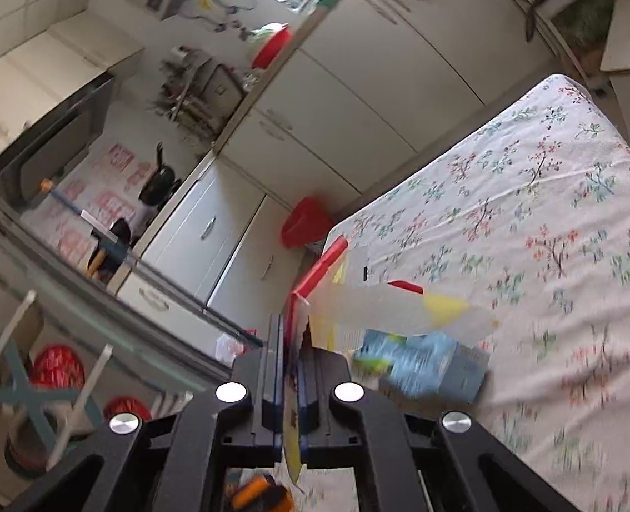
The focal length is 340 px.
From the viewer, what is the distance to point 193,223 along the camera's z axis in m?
1.449

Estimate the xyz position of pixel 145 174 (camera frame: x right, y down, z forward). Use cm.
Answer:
(-107.5, -51.3, 194.3)

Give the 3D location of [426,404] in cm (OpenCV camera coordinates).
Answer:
(9.7, 12.7, 26.3)

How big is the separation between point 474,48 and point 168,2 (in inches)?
61.63

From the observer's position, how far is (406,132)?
1.316 metres

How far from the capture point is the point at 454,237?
0.367m

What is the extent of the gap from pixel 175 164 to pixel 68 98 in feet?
2.935

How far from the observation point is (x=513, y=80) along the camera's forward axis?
3.209 feet

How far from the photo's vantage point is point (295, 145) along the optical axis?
151.6cm

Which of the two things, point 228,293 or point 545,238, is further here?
point 228,293

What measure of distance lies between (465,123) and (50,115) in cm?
190.9

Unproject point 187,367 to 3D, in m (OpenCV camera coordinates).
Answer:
(-0.298, 0.267, 0.742)

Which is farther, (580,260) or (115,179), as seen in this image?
(115,179)

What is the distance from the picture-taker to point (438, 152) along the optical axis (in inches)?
52.15

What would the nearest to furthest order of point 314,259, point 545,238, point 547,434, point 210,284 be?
point 547,434 < point 545,238 < point 210,284 < point 314,259

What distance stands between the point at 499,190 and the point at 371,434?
0.352 meters

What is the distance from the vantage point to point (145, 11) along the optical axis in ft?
4.996

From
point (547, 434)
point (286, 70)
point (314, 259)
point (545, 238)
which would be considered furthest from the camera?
point (314, 259)

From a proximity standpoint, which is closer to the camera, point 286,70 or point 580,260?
point 580,260

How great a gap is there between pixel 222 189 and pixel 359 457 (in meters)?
1.652

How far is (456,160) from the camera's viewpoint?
0.444 meters

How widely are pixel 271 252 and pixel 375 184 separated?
0.596 metres

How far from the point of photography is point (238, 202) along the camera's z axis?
1647 millimetres
